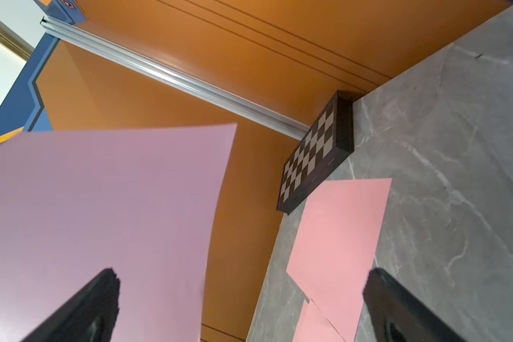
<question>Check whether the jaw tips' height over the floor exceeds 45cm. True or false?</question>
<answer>false</answer>
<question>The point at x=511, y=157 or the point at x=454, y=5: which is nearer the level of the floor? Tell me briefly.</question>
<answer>It's the point at x=511, y=157.</answer>
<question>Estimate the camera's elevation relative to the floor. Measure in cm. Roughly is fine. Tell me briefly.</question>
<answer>The camera is at 23cm.</answer>
